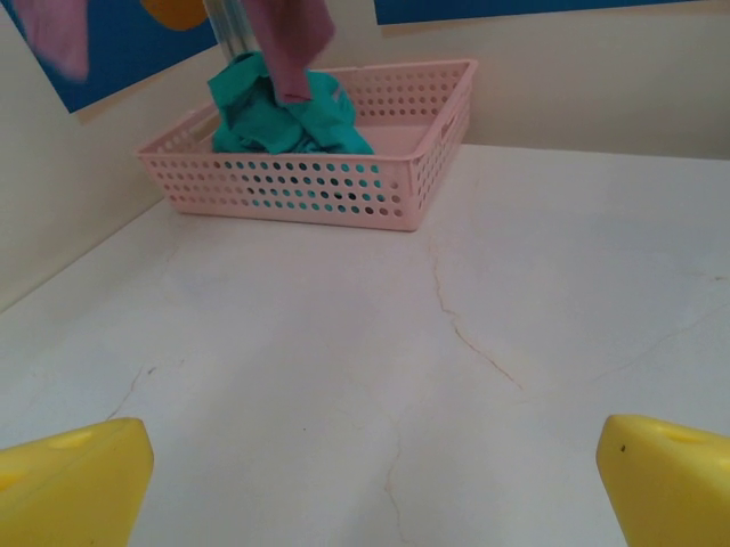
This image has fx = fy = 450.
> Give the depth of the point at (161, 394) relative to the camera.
The estimated depth of the point at (161, 394) from the camera is 32.9 cm.
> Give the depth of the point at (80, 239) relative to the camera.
The estimated depth of the point at (80, 239) from the camera is 53.5 cm.
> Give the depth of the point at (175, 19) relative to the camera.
The estimated depth of the point at (175, 19) from the camera is 59.2 cm.
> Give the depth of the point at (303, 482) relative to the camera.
The estimated depth of the point at (303, 482) from the camera is 25.9 cm.
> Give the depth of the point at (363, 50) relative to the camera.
The estimated depth of the point at (363, 50) from the camera is 59.9 cm.
